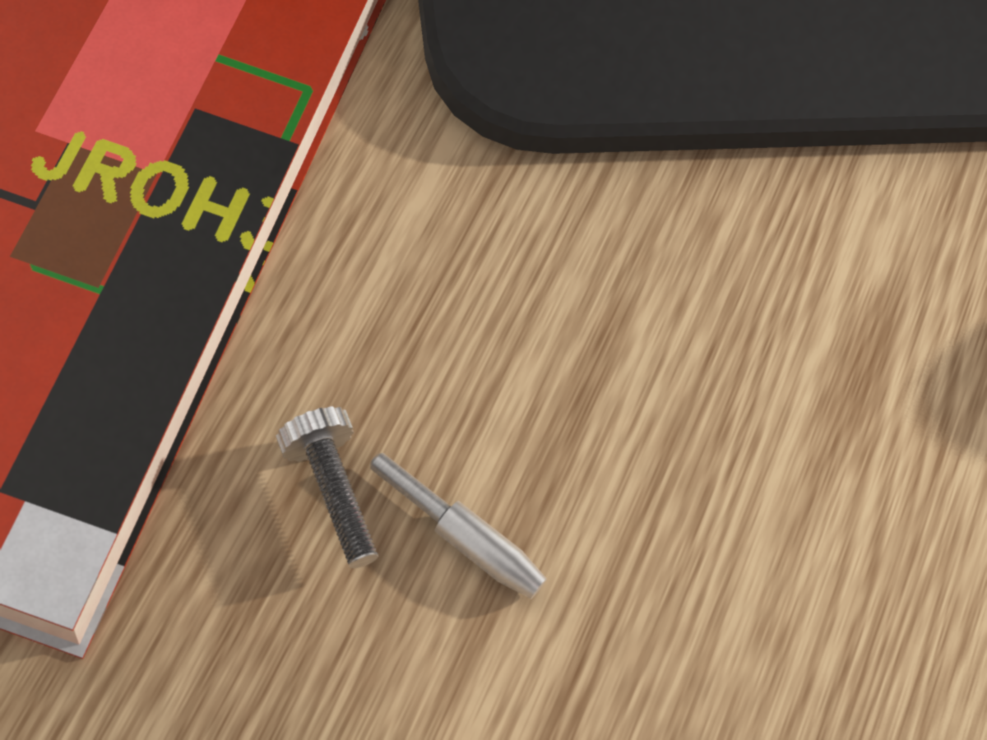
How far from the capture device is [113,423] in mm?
300

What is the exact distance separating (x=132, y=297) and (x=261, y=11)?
0.236 ft

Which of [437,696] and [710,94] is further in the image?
[710,94]

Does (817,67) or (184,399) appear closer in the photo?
(184,399)

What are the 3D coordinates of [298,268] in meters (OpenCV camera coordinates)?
(-0.040, -0.021, 0.339)

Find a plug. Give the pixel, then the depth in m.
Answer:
(465, 531), 0.311 m

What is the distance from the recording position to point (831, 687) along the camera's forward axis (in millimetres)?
314

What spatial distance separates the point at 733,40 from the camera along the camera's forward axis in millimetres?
367

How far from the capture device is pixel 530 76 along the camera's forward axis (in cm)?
35.5

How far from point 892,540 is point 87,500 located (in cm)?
15.6

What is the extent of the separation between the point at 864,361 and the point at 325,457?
0.117m

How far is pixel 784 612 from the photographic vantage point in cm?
31.9

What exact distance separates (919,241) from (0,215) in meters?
0.193

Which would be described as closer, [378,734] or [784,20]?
[378,734]

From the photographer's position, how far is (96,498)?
293mm

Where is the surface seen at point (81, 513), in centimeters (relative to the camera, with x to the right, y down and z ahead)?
(-7.3, 2.5, 29.2)

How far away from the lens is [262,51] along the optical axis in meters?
0.340

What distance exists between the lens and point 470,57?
356 millimetres
